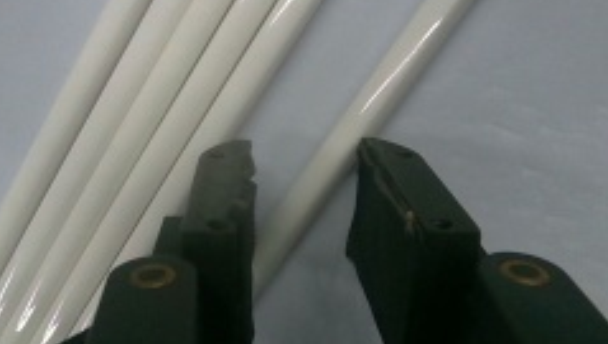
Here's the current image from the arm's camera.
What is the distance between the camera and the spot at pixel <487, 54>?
11.2cm
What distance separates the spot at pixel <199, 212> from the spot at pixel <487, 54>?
7.0cm
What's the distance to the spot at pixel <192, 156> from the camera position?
11.2cm
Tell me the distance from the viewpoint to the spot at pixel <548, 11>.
11.2cm
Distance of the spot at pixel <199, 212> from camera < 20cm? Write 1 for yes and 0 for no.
1
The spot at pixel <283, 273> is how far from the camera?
11.3cm
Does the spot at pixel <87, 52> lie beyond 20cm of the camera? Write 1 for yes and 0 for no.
0
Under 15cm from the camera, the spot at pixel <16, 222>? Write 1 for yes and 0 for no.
1
